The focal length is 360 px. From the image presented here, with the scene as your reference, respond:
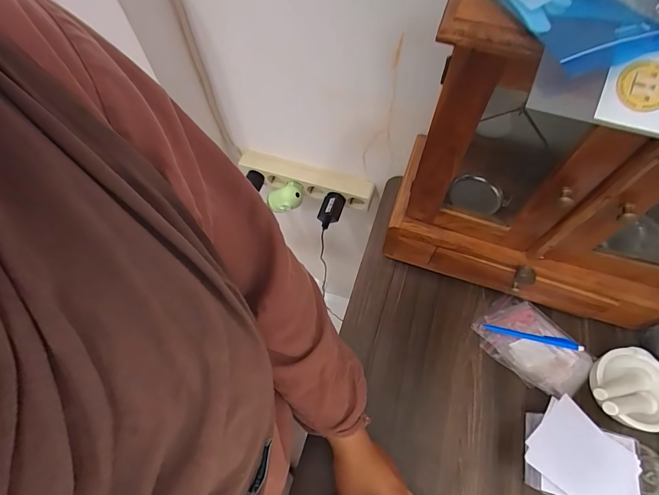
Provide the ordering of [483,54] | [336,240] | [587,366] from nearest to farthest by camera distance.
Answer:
[483,54], [587,366], [336,240]

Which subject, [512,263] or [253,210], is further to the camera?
[512,263]

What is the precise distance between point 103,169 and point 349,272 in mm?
952

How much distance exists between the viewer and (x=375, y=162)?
68.2cm

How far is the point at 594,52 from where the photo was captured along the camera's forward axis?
0.686 feet

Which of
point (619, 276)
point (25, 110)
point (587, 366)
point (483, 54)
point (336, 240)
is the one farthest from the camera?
point (336, 240)

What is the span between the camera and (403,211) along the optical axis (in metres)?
0.505

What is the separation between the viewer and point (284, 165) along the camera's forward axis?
29.14 inches

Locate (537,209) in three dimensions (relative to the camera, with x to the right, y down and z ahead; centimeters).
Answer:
(22.4, -4.1, 38.3)

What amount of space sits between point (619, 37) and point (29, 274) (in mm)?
324

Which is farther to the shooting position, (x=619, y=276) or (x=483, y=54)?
(x=619, y=276)

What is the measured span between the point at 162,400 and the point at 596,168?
15.08 inches

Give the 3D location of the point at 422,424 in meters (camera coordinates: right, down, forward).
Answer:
(0.129, 0.245, 0.492)

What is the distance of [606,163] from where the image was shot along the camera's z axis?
1.036 ft

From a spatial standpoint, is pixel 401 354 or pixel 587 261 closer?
pixel 587 261

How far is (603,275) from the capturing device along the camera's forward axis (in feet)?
1.465

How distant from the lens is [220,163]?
0.868ft

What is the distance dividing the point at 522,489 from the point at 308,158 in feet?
2.074

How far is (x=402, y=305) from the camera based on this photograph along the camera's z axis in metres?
0.559

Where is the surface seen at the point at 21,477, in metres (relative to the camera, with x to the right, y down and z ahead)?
(-0.103, 0.076, 0.119)

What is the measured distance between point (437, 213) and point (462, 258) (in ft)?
0.276

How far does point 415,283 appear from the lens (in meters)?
0.573

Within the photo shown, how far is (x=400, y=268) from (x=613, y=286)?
0.918ft
